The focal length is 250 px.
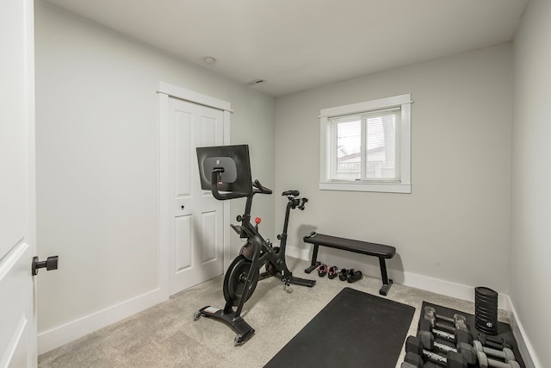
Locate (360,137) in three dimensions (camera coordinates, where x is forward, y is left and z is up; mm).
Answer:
(3301, -1121, 614)

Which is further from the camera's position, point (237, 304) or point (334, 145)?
point (334, 145)

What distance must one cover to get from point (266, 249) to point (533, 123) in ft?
7.53

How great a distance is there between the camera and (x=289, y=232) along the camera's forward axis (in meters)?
3.94

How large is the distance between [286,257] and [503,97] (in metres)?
3.19

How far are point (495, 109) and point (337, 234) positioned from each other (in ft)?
7.11

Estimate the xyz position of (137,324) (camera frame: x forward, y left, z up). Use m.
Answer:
(2.15, 1.19, -1.21)

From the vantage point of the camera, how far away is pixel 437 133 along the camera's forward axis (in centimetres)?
272

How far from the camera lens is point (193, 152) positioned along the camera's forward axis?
2.81 metres

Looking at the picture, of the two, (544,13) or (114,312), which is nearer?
(544,13)

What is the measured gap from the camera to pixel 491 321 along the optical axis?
202cm

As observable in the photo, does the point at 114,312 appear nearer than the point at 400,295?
Yes

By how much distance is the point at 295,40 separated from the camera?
2.32 m

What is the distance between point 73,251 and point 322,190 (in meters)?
2.81

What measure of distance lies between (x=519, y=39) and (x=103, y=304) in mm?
4180

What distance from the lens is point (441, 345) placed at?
183cm

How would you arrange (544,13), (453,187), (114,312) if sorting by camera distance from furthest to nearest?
(453,187) > (114,312) > (544,13)

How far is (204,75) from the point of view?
2.93 m

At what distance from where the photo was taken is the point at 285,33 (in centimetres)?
221

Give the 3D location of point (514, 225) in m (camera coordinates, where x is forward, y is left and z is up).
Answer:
(2.21, -2.12, -0.37)

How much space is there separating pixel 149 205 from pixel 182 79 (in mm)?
1380

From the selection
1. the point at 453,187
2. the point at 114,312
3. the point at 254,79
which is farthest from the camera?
the point at 254,79

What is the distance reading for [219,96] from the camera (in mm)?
3105
